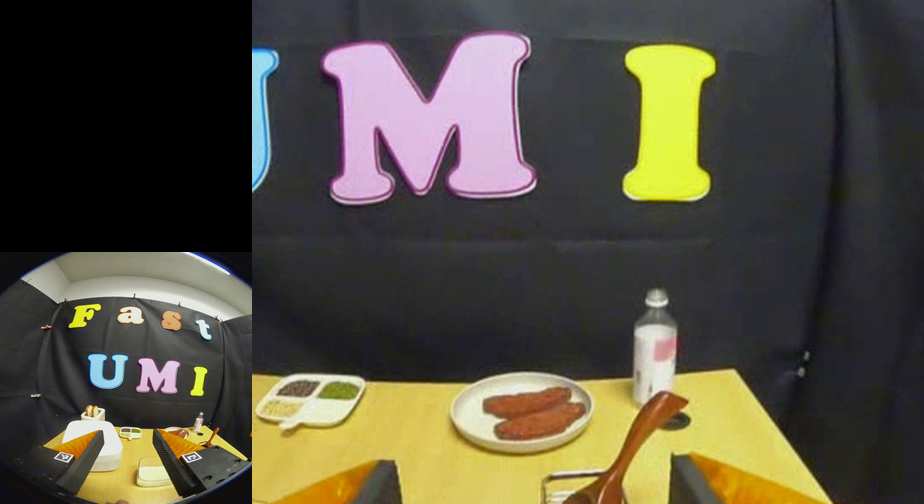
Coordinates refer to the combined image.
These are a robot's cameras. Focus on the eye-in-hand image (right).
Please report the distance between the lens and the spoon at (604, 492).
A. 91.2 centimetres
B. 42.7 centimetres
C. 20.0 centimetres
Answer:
B
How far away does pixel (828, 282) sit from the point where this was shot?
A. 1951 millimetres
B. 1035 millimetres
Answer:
B
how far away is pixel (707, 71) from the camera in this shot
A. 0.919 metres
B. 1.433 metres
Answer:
A
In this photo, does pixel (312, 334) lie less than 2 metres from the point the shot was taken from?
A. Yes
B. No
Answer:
A
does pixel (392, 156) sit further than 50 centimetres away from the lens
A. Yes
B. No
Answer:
A
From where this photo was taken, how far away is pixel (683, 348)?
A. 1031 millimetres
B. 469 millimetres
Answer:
A
